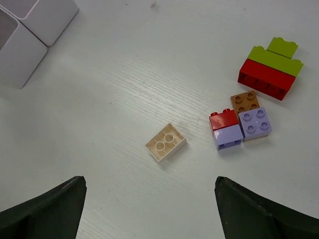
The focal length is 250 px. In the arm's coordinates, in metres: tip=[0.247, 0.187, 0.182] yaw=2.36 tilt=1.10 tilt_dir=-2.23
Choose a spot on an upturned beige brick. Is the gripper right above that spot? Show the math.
Upturned beige brick: at (166, 141)
Going straight down, the gripper lands at: (184, 194)
Offset right in the image ~ -0.017 m
Offset up in the image ~ 0.067 m
Image right, in the arm's axes = (cos(yaw), sin(yaw)) = (cos(2.36), sin(2.36)) = (-0.710, 0.704)
Image up, in the arm's axes = (-sin(yaw), cos(yaw)) = (-0.704, -0.710)
Move = offset right * image right + offset up * image up = -0.017 * (-0.710, 0.704) + 0.067 * (-0.704, -0.710) = (-0.035, -0.060) m
Goal = tip + move = (0.247, 0.187) + (-0.035, -0.060) = (0.212, 0.127) m
Distance to move = sqrt((-0.035)**2 + (-0.060)**2) = 0.069 m
Lined up (within 0.02 m)? 0.069 >= 0.02, so no
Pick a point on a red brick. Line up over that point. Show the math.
Red brick: at (266, 77)
Going straight down, the gripper lands at: (184, 194)
Offset right in the image ~ 0.109 m
Offset up in the image ~ 0.137 m
Image right, in the arm's axes = (cos(yaw), sin(yaw)) = (cos(2.36), sin(2.36)) = (-0.710, 0.704)
Image up, in the arm's axes = (-sin(yaw), cos(yaw)) = (-0.704, -0.710)
Move = offset right * image right + offset up * image up = 0.109 * (-0.710, 0.704) + 0.137 * (-0.704, -0.710) = (-0.174, -0.021) m
Goal = tip + move = (0.247, 0.187) + (-0.174, -0.021) = (0.073, 0.166) m
Distance to move = sqrt((-0.174)**2 + (-0.021)**2) = 0.175 m
Lined up before the move (within 0.02 m)? 0.175 >= 0.02, so no
